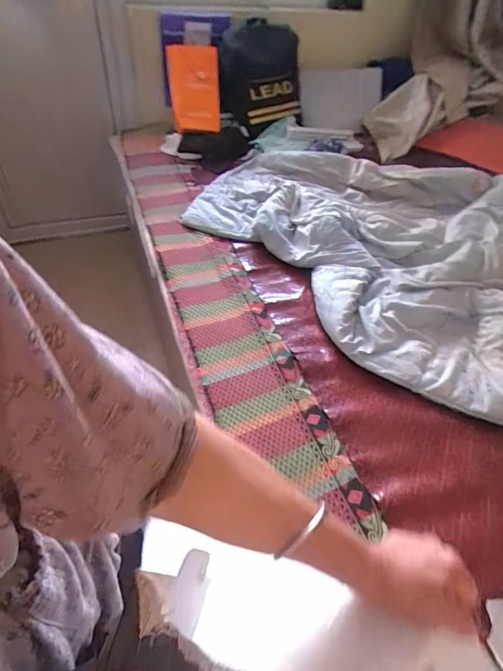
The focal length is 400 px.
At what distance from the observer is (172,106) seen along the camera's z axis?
60.74 inches

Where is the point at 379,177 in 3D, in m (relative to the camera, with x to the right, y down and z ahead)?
(0.440, -0.543, 1.390)

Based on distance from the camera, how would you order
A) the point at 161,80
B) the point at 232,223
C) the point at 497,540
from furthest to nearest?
the point at 161,80, the point at 232,223, the point at 497,540

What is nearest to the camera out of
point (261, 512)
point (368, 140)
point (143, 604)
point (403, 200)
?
point (143, 604)

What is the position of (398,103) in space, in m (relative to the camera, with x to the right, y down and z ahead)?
(0.661, -1.040, 1.813)

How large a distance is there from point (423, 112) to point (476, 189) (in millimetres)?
606

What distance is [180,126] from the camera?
61.32 inches

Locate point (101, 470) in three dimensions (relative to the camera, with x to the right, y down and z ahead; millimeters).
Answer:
(-82, 74, 221)

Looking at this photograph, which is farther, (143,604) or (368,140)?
(368,140)

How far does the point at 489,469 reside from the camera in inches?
30.84

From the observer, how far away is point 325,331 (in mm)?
981

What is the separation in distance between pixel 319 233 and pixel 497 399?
61.6 cm

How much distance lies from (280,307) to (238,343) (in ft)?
0.542

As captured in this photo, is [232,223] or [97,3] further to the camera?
[97,3]

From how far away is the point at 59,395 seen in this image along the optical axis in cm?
19.2

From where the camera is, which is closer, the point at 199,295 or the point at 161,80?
the point at 199,295

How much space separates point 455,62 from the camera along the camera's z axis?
5.446 feet

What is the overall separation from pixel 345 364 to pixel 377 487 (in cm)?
28.6

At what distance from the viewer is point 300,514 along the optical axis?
325 mm

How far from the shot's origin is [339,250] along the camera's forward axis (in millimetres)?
1117

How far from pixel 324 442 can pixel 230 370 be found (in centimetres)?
26.0

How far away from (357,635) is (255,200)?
1162 mm

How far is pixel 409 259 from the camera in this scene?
1163 millimetres
